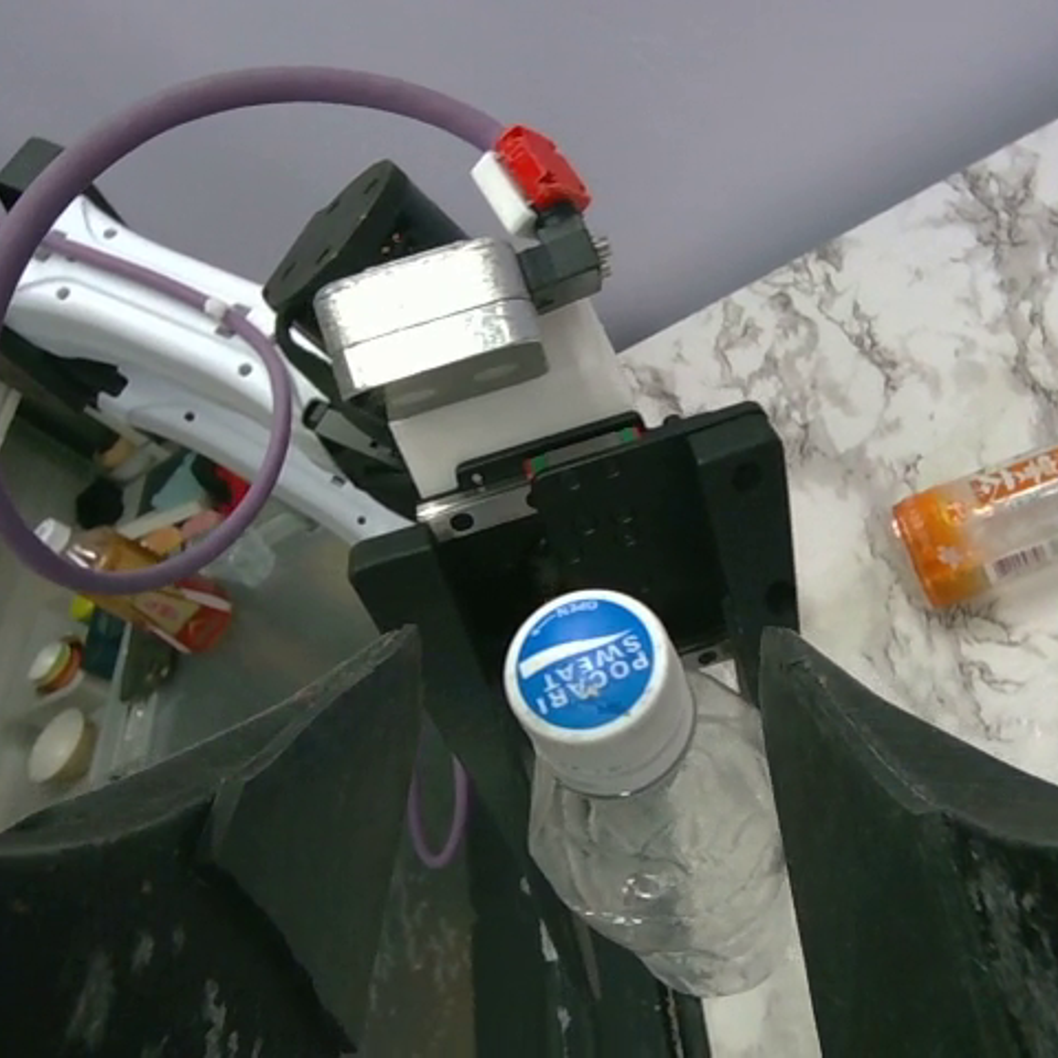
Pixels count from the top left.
How far does the cap at 594,673 sit from the slim orange bottle at 190,611, in centimetres? Number only.
81.3
1.4 centimeters wide hole, the cap at 594,673 pass or not
no
I want to know how far the slim orange bottle at 190,611 is from the camera. I need it in centimetres. Number only.
84.1
